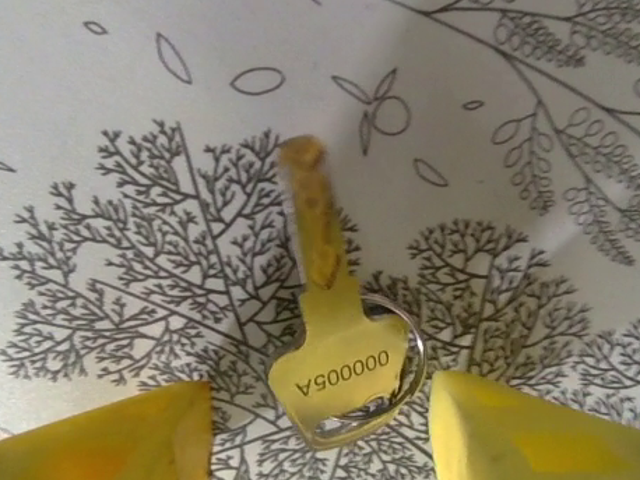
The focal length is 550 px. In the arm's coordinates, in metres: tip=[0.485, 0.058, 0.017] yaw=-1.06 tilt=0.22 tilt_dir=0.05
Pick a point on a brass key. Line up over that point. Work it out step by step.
Brass key: at (337, 355)
Where the gripper would land: (324, 400)
Error right in the image ≈ 0.003 m
Error up in the image ≈ 0.009 m
Image right, in the arm's axes = (cos(yaw), sin(yaw)) = (cos(-1.06), sin(-1.06)) = (0.489, -0.872)
Image up, in the arm's axes = (-sin(yaw), cos(yaw)) = (0.872, 0.489)
Move = error right * image right + error up * image up = 0.003 * (0.489, -0.872) + 0.009 * (0.872, 0.489) = (0.009, 0.002) m
New position = tip + move = (0.485, 0.058) + (0.009, 0.002) = (0.494, 0.060) m
Distance to move = sqrt(0.009^2 + 0.002^2) = 0.009 m
Already lined up (within 0.02 m)? 0.009 < 0.02, so yes
